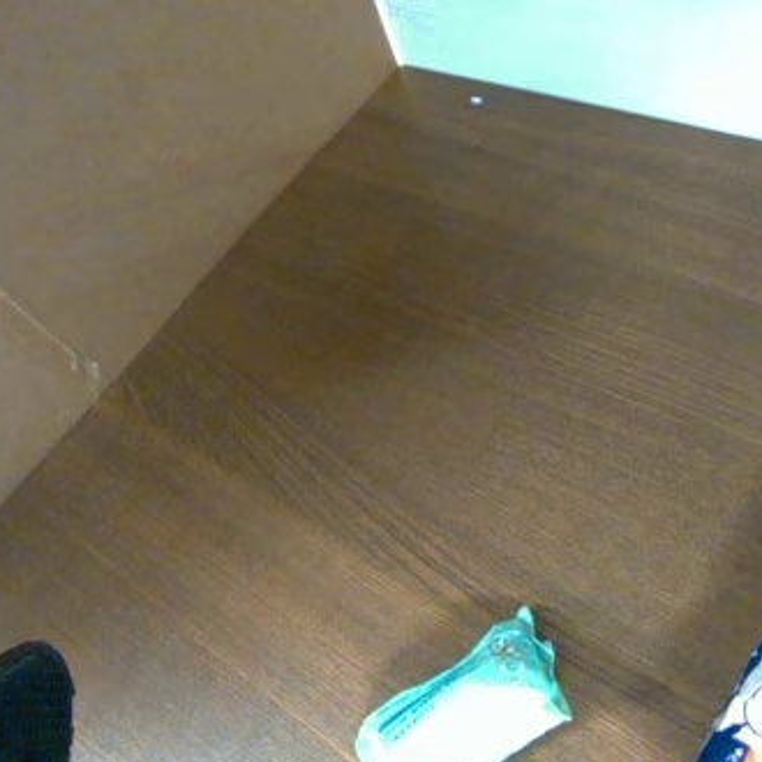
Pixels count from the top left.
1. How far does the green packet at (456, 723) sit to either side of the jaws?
left by 17 mm
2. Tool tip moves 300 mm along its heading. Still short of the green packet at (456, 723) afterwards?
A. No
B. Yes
A.
